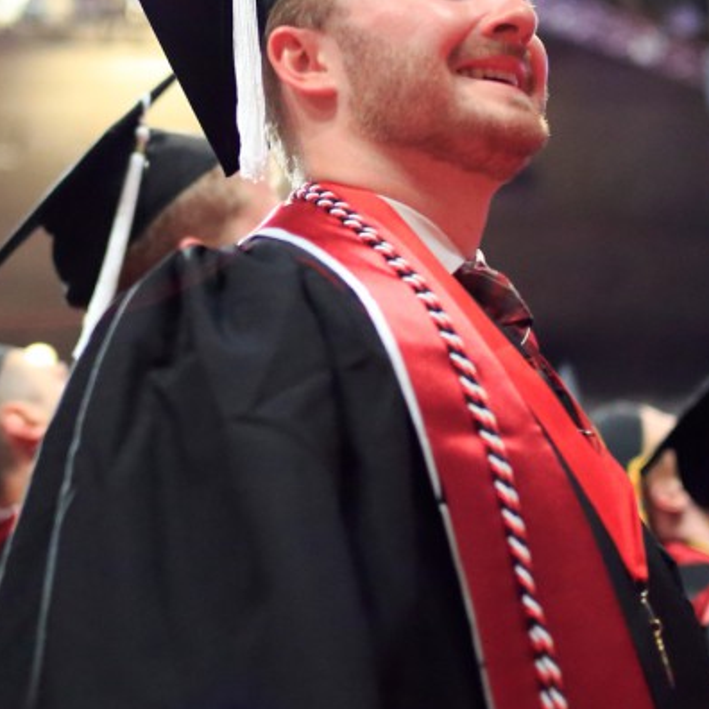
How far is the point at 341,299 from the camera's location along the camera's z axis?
4.89ft

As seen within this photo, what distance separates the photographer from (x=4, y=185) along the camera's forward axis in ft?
38.1

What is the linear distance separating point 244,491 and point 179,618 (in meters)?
0.11

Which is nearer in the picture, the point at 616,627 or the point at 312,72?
the point at 616,627

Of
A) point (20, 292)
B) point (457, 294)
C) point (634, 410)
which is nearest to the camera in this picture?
point (457, 294)

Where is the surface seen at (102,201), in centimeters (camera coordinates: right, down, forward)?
(-37, -22, 251)

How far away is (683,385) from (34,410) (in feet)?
40.1

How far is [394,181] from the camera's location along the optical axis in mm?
1690

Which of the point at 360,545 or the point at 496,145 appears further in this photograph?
the point at 496,145

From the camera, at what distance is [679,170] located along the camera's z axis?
1234cm

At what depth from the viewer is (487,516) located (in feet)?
4.60

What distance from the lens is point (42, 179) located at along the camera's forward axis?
11664 millimetres

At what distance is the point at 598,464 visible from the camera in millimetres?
1554

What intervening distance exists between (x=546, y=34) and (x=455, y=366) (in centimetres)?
969

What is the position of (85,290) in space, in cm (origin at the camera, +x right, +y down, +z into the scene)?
(-40, -9, 258)

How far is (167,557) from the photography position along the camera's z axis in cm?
131

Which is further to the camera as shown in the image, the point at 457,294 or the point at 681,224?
the point at 681,224

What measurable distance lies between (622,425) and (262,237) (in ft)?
8.37

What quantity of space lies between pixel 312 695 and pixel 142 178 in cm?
143

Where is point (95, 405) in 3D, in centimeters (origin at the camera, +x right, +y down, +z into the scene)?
(-21, 4, 139)

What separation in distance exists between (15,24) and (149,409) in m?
8.81

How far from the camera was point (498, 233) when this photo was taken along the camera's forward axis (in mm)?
12612

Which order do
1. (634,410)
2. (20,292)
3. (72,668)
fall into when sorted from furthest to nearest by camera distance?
(20,292), (634,410), (72,668)
